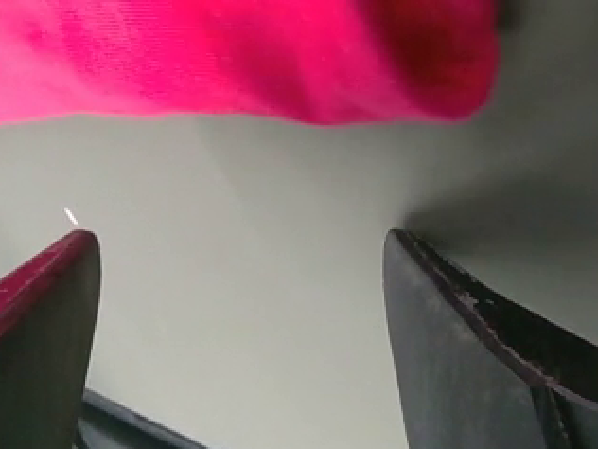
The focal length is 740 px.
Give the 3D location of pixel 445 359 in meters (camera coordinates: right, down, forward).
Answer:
(0.021, 0.019, 0.108)

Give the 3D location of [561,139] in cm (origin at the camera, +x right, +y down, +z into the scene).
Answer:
(3.9, -1.3, 11.3)

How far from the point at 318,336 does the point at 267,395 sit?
0.189ft

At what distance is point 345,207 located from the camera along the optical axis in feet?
0.528

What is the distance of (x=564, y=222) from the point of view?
4.81 inches

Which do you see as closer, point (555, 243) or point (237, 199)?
point (555, 243)

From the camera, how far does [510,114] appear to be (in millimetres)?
117

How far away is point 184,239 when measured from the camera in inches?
8.99

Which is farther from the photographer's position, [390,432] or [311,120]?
[390,432]

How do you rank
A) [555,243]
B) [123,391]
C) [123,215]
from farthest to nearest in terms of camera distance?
[123,391]
[123,215]
[555,243]

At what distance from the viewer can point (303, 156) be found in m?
0.161

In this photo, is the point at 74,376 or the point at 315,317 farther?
the point at 315,317

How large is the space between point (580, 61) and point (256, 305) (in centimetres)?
13.5

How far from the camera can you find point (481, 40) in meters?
0.112

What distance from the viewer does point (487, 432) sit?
0.091 metres

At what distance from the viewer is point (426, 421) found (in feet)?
0.397

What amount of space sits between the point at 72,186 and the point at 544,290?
7.34 inches

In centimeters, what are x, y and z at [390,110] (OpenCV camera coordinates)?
(1.6, -2.0, 12.8)

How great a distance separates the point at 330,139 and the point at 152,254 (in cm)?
11.9

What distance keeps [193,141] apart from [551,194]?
0.098m

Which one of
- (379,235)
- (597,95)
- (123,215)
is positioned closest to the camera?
(597,95)

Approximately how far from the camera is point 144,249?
255mm

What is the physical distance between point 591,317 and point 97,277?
91 millimetres
